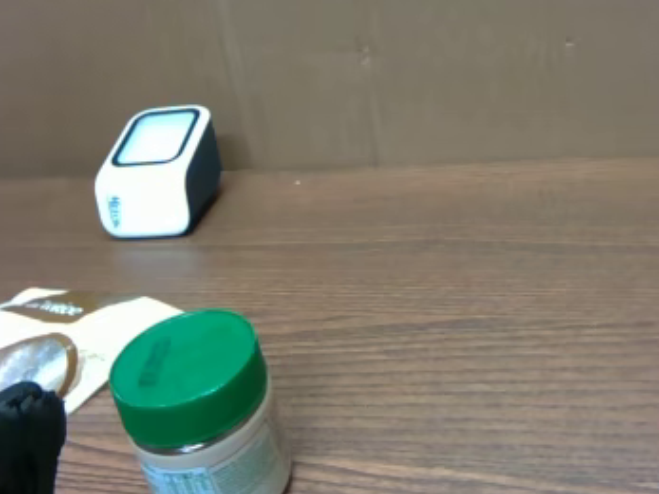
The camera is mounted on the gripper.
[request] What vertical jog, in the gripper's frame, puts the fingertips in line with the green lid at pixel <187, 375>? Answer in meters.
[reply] It's 0.110 meters down.
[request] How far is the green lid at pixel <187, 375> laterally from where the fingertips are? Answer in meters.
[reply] Close to 0.083 meters to the left.
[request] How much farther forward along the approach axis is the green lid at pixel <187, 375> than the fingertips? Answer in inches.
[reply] 5.3 inches or so.
